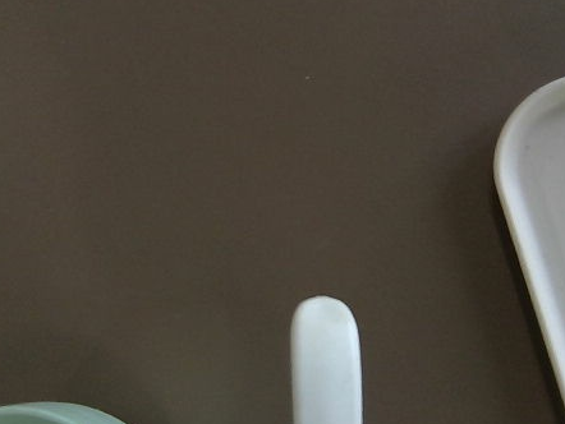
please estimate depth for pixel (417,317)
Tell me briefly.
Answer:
That's 0.249 meters.
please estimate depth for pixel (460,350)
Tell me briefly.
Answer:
That's 0.244 meters.
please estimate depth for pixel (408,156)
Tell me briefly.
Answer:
That's 0.251 meters.
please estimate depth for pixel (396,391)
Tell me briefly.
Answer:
That's 0.251 meters.
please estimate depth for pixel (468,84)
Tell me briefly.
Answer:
That's 0.245 meters.
